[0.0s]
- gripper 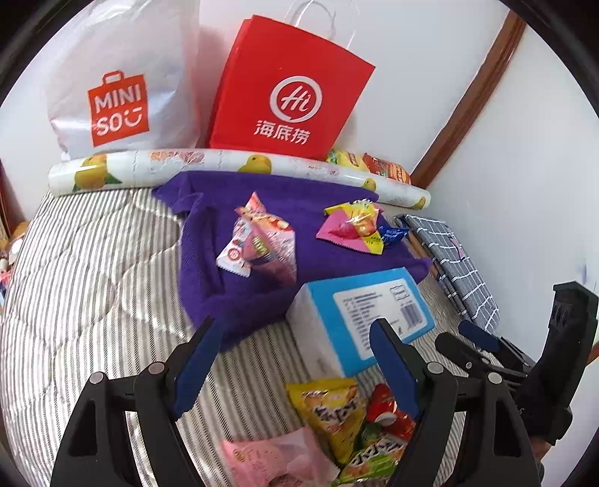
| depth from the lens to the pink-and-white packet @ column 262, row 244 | 205 mm |
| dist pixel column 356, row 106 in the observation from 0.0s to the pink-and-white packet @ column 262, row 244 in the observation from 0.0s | 471 mm |
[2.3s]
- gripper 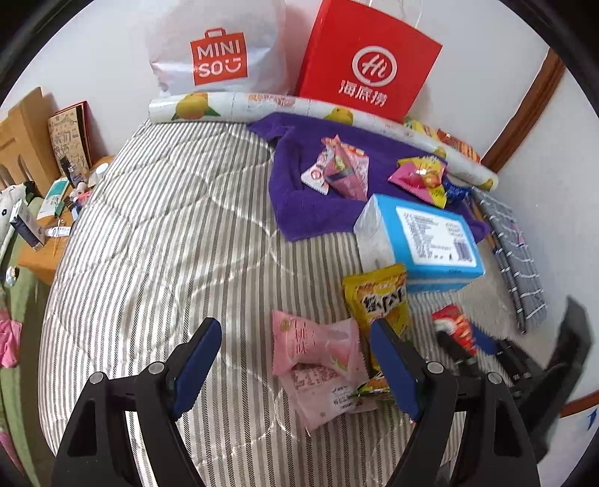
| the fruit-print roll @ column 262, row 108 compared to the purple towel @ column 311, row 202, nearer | The purple towel |
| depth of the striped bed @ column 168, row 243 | 204 mm |
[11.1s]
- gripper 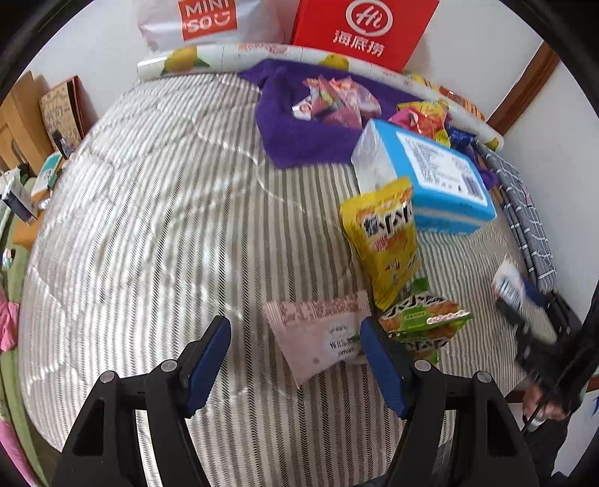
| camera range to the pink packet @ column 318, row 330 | 129 mm |
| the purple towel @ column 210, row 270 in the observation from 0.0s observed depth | 212 mm |
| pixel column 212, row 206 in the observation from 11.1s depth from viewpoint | 173 mm |
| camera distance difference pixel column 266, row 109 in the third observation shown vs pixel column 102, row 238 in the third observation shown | 39 mm |
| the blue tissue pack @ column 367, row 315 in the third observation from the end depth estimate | 196 mm |
